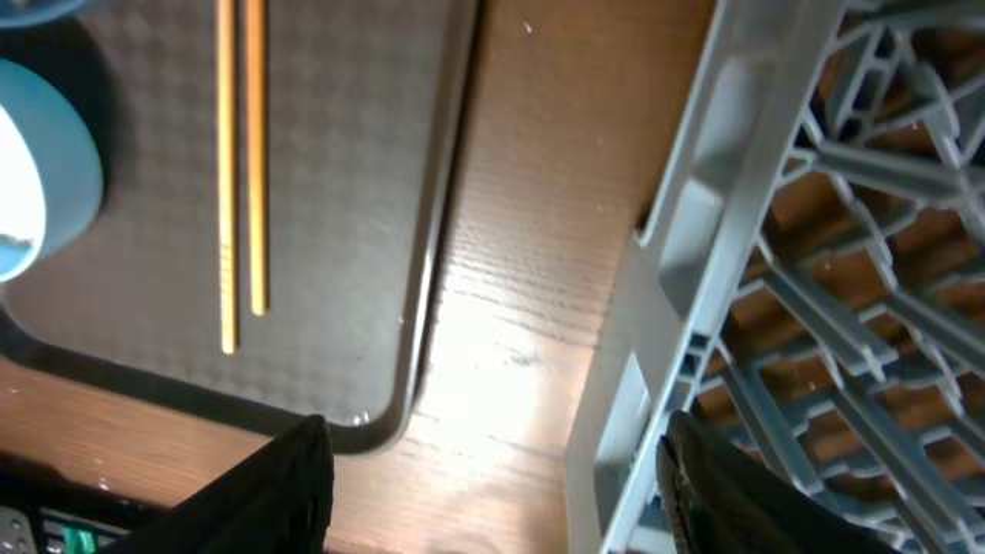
Give the end-effector-frame move to the bowl at (50, 156), all three parts. Roughly is fine.
=> Left 8 inches / up 1 inch / forward 6 inches.
From the fingertips, how far forward (along the gripper axis) is the black tray at (111, 308)? Roughly is fine.
=> Approximately 8 inches.
Please say if the black tray at (111, 308) is on the left or right of the tool.
=> Left.
